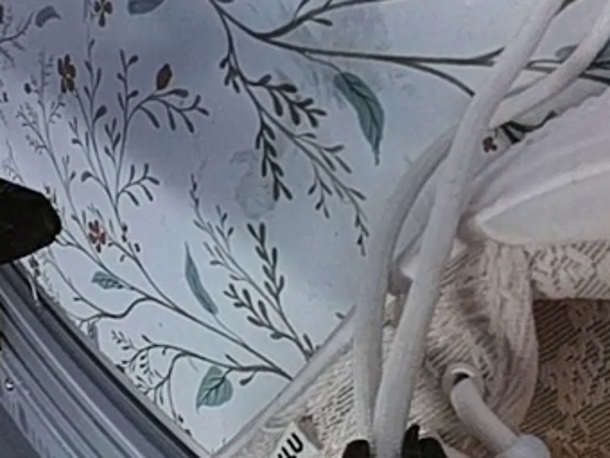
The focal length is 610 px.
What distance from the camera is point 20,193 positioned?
0.15 m

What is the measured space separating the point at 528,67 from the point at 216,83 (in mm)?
109

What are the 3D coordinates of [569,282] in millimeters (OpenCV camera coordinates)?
(40, 9, 88)

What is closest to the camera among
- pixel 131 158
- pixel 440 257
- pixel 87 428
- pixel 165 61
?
pixel 440 257

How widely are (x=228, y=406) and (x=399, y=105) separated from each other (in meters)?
0.14

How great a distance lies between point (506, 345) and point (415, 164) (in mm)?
71

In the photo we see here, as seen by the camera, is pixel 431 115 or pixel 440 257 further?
pixel 431 115

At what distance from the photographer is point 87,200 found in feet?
0.92

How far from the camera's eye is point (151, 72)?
225 millimetres

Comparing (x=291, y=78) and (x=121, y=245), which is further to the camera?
(x=121, y=245)

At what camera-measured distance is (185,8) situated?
20.4 cm

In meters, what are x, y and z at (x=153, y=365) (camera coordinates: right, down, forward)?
(-0.070, 0.063, 0.272)

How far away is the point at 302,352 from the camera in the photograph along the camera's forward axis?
8.00 inches

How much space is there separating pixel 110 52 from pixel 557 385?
21.5 cm

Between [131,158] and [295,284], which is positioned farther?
[131,158]

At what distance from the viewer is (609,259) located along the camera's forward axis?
0.270 feet

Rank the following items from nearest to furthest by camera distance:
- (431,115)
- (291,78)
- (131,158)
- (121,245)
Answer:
1. (431,115)
2. (291,78)
3. (131,158)
4. (121,245)

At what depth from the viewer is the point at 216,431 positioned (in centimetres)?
25.2

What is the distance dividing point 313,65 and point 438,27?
0.139 ft

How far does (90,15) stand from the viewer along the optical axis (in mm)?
249

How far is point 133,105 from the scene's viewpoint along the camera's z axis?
238mm

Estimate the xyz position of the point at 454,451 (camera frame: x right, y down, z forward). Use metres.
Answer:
(0.025, 0.040, 0.101)
